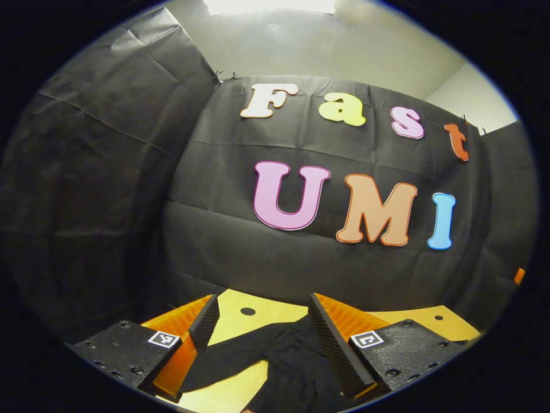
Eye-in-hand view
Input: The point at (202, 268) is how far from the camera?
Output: approximately 67.5 cm
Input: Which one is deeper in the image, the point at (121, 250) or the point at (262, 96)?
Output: the point at (262, 96)
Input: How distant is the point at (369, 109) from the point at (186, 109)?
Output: approximately 95.1 cm
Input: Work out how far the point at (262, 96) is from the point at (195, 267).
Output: approximately 104.2 cm
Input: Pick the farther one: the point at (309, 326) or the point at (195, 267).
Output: the point at (195, 267)
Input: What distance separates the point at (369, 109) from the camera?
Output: approximately 73.7 cm
